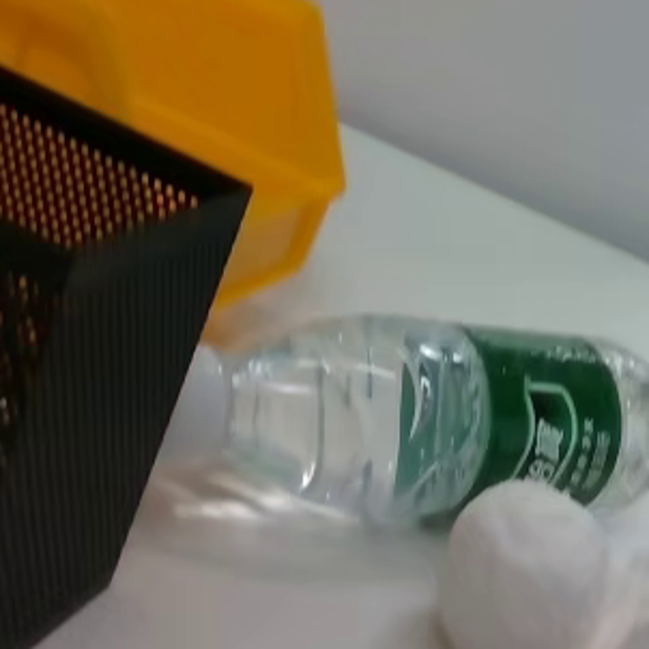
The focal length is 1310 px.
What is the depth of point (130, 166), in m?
0.300
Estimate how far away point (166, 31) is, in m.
0.500
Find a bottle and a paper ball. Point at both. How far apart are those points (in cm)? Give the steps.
Bottle: at (456, 413), depth ≈ 38.3 cm
Paper ball: at (529, 583), depth ≈ 32.9 cm
Offset across the image ≈ 3.9 cm
Depth offset = 38.3 - 32.9 = 5.4 cm
Total distance = √(offset across the image² + depth offset²) = √(3.9² + 5.4²) = 6.7 cm
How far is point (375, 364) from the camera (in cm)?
38.1
